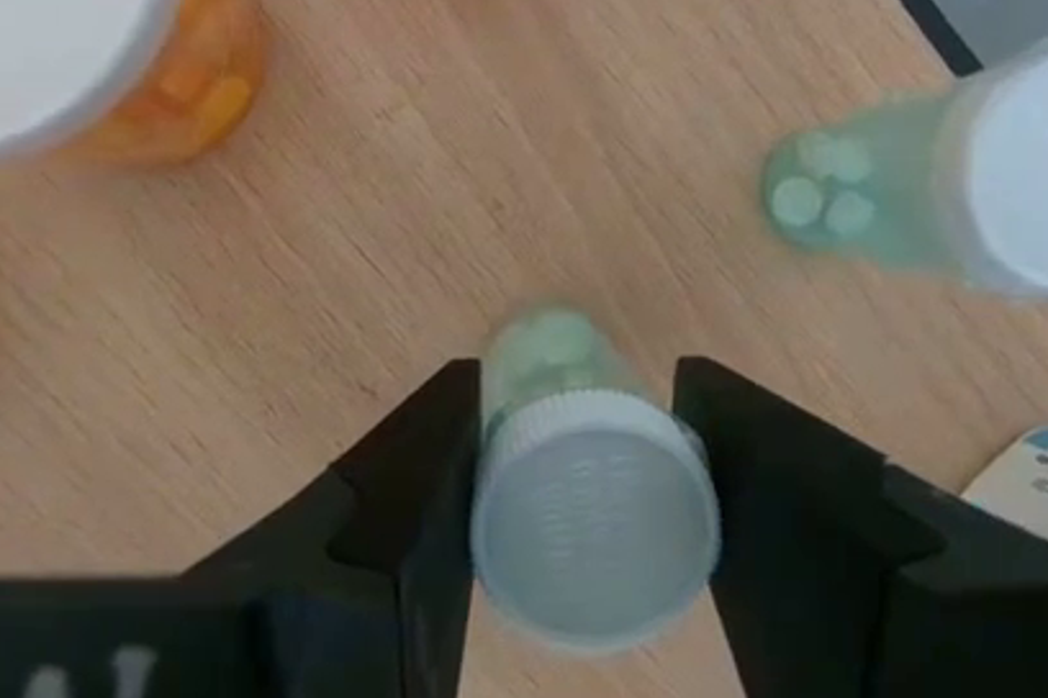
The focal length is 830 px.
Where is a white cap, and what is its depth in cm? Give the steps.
Position in the image: (597, 509)
Opposite edges: (595, 391), (595, 653)
Apparent size = 653 − 391 = 262 px
True size ≈ 2.7 cm
Depth = focal length × true size / apparent size = 830 × 2.7 / 262 = 8.6 cm
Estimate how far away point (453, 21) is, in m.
0.142
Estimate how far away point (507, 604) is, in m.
0.085
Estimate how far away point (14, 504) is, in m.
0.140
